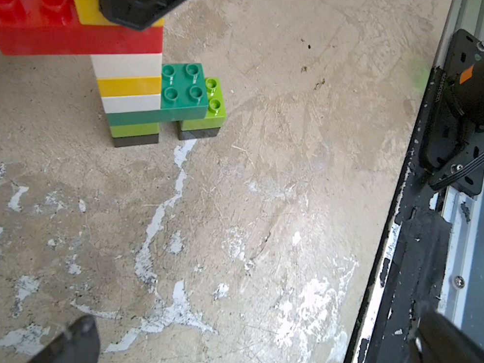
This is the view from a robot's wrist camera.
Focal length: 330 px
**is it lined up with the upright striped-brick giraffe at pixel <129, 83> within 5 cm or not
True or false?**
false

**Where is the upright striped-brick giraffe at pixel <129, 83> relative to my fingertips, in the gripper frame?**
left: 7.0 cm, then up: 3.9 cm, then forward: 10.5 cm

